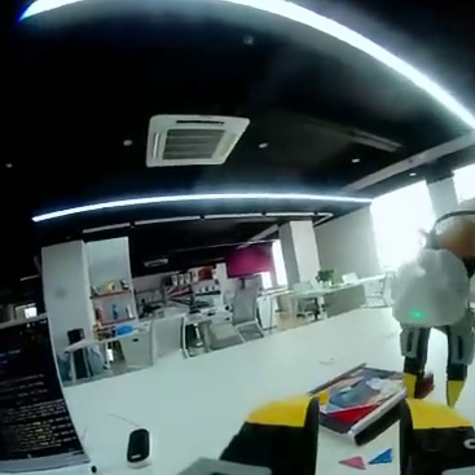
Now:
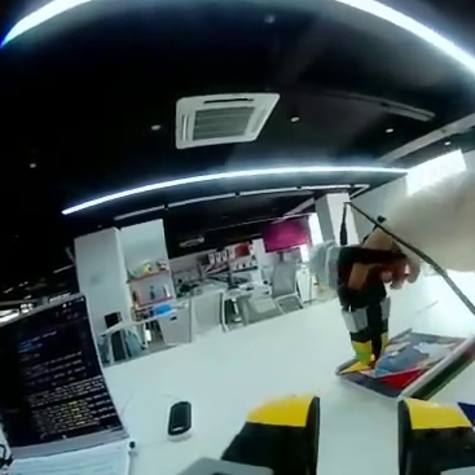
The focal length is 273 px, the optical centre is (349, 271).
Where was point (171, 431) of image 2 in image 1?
[130, 458]
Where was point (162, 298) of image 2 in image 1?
[124, 318]
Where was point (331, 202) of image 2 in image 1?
[295, 229]
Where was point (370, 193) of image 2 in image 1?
[334, 222]
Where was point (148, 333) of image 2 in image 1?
[110, 352]
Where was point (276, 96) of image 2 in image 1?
[246, 121]
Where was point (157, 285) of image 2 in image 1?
[119, 304]
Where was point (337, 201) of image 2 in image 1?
[300, 228]
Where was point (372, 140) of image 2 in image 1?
[338, 169]
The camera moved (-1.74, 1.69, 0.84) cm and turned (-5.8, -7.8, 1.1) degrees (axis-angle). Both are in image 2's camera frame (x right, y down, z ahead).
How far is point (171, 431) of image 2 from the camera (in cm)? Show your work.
In image 1: (130, 458)
Lens distortion: too large to triangulate
Estimated depth ≈ 30.2 cm
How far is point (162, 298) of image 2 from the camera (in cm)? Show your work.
In image 1: (124, 318)
Lens distortion: too large to triangulate
Estimated depth ≈ 317.8 cm
